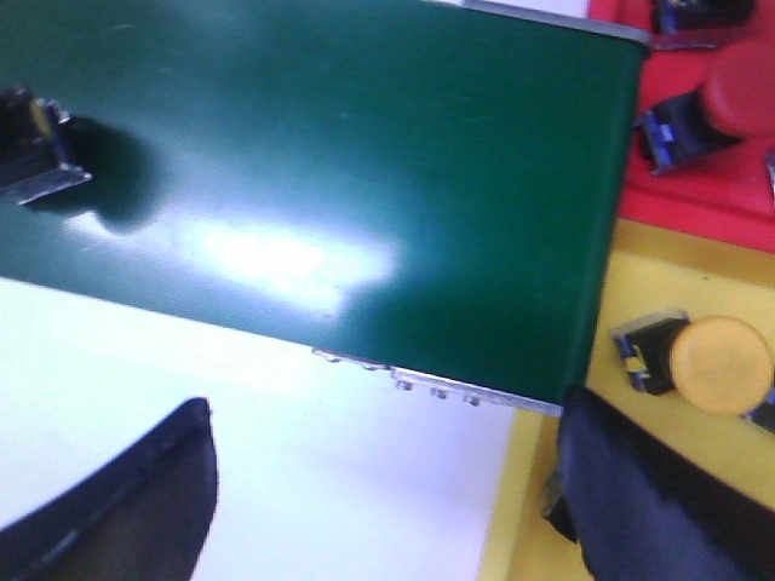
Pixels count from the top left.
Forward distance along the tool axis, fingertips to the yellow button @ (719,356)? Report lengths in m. approximately 0.106 m
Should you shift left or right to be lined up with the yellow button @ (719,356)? right
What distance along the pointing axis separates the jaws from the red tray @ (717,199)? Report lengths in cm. approximately 19.9 cm
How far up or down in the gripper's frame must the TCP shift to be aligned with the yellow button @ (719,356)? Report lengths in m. down by 0.038 m
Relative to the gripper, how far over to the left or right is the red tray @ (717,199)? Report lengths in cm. right by 16.3 cm
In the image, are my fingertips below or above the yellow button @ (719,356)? below
